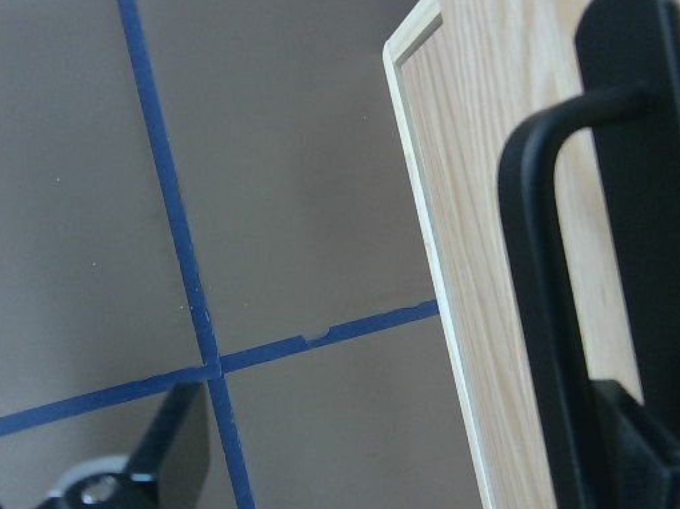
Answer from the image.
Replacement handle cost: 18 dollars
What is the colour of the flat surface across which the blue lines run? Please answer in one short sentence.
The surface is grey.
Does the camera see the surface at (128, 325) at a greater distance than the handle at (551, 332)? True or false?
true
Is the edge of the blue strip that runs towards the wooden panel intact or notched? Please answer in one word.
Notched
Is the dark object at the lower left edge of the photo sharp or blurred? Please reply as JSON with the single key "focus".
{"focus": "blurred"}
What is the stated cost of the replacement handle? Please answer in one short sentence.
The stated cost of the replacement handle is 18 dollars.
